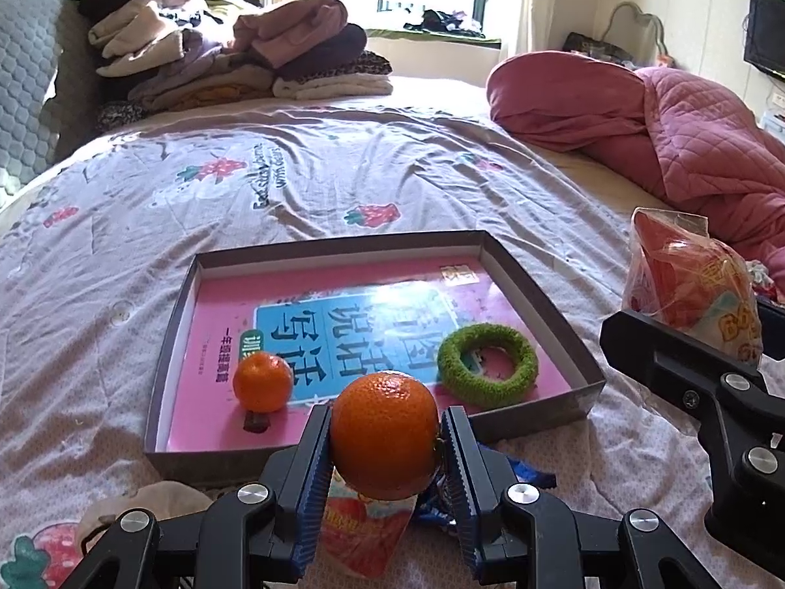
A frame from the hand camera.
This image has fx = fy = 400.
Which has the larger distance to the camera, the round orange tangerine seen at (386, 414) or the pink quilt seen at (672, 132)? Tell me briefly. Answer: The pink quilt is the farther one.
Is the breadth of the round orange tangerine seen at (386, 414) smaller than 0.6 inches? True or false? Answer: False
